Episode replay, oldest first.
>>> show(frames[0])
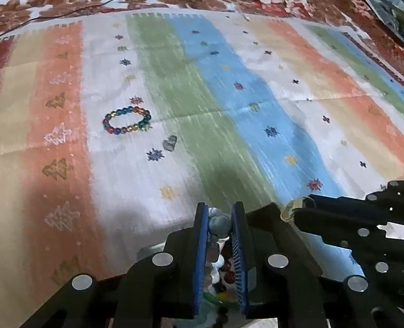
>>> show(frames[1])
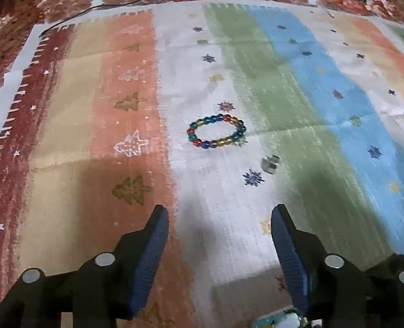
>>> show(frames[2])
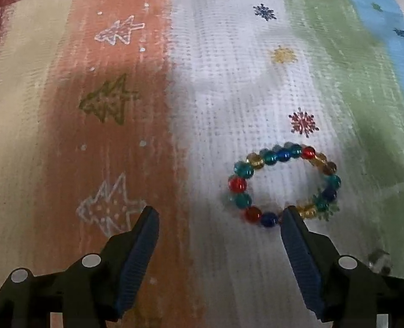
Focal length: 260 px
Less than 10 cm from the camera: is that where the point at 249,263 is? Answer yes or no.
No.

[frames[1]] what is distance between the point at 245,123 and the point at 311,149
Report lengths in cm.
9.3

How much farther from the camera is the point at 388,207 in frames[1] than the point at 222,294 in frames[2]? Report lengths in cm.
13.0

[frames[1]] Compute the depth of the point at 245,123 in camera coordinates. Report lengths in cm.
33.1

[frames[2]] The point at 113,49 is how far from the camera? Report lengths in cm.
17.6

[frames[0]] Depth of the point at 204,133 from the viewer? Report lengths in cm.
37.9

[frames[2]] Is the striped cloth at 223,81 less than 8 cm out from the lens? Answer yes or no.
No.

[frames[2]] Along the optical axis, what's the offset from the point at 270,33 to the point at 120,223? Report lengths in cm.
-5.8

